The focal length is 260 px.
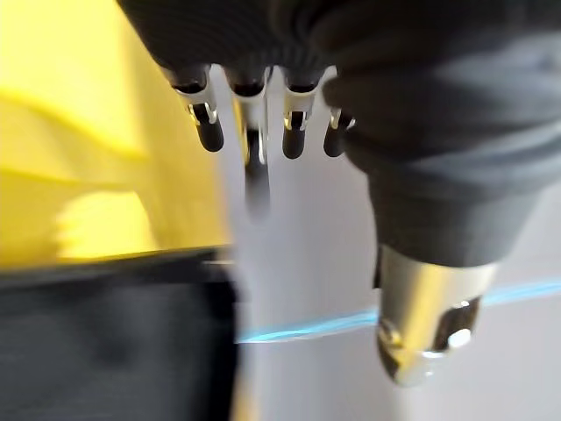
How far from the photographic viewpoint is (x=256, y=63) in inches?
3.46

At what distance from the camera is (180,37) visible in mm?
77

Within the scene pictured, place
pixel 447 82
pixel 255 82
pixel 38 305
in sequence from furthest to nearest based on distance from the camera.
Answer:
pixel 255 82 → pixel 38 305 → pixel 447 82

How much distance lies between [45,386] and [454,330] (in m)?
0.129

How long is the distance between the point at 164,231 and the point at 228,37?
0.138 metres

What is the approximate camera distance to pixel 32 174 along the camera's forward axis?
13.0cm

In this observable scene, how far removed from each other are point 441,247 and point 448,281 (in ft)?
0.040

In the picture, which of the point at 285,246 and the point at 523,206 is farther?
the point at 285,246

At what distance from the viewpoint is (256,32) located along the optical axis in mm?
73

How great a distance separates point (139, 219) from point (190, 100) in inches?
3.17

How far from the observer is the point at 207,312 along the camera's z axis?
0.148m

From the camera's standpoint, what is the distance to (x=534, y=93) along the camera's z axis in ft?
0.150

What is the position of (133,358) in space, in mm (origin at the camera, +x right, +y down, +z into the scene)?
(-62, 56, 104)

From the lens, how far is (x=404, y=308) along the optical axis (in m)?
0.087

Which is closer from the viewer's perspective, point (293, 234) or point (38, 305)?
point (38, 305)

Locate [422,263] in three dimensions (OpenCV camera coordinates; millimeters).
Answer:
(36, 12, 70)

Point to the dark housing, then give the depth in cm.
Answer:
(115, 333), 9.8 cm

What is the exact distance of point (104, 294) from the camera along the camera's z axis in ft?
0.315
